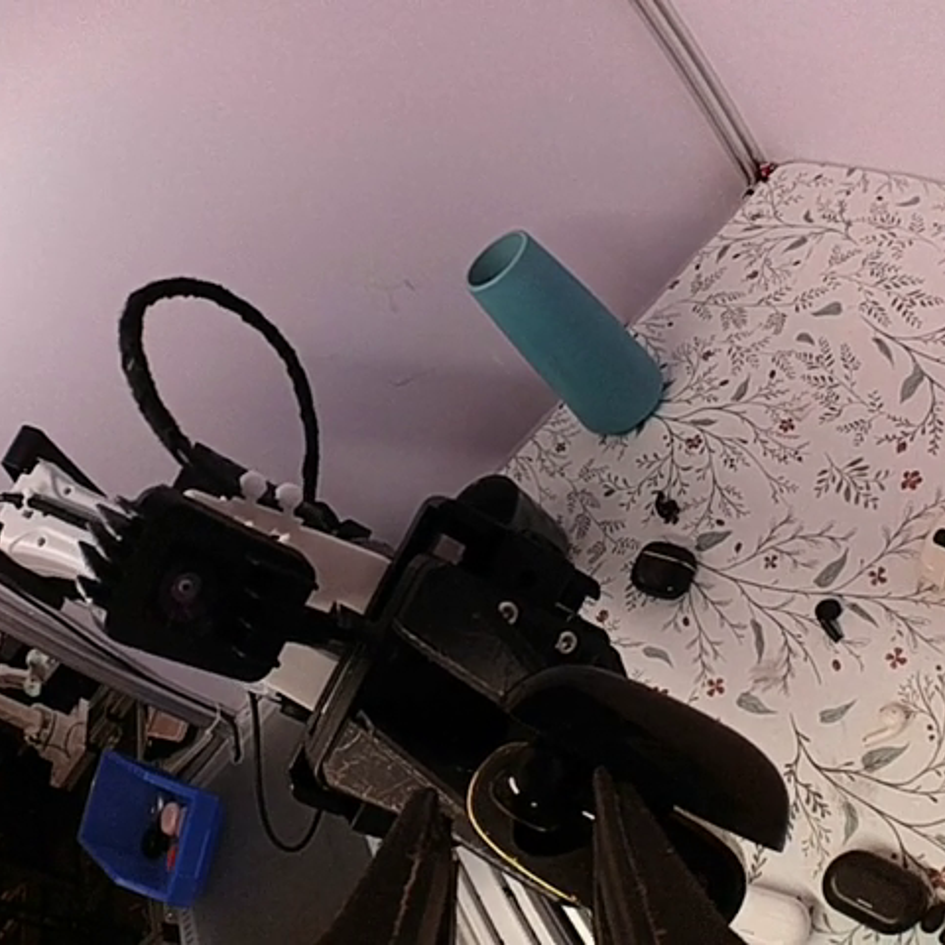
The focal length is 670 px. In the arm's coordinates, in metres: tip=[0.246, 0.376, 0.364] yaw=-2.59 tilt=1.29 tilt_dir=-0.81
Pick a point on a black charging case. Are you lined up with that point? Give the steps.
Black charging case: pixel (879, 894)
Spot straight below the gripper: (883, 892)
Gap right in the picture ≈ -0.004 m
Gap up in the picture ≈ 0.000 m
Picture right, in the arm's axes = (cos(yaw), sin(yaw)) = (cos(-2.59), sin(-2.59)) = (-0.852, -0.524)
Picture up, in the arm's axes = (-sin(yaw), cos(yaw)) = (0.524, -0.852)
Move = gap right * picture right + gap up * picture up = -0.004 * (-0.852, -0.524) + 0.000 * (0.524, -0.852) = (0.003, 0.002) m
Goal = tip + move = (0.246, 0.376) + (0.003, 0.002) = (0.249, 0.378) m
Distance to move = sqrt(0.003^2 + 0.002^2) = 0.004 m
Lined up (within 0.02 m)? 0.004 < 0.02, so yes
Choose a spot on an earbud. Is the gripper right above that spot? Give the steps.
Earbud: pixel (940, 910)
Spot straight below the gripper: (883, 892)
Gap right in the picture ≈ 0.027 m
Gap up in the picture ≈ -0.020 m
Picture right, in the arm's axes = (cos(yaw), sin(yaw)) = (cos(-2.59), sin(-2.59)) = (-0.852, -0.524)
Picture up, in the arm's axes = (-sin(yaw), cos(yaw)) = (0.524, -0.852)
Move = gap right * picture right + gap up * picture up = 0.027 * (-0.852, -0.524) + (-0.020) * (0.524, -0.852) = (-0.033, 0.003) m
Goal = tip + move = (0.246, 0.376) + (-0.033, 0.003) = (0.213, 0.379) m
Distance to move = sqrt((-0.033)^2 + 0.003^2) = 0.033 m
Lined up (within 0.02 m)? 0.033 >= 0.02, so no
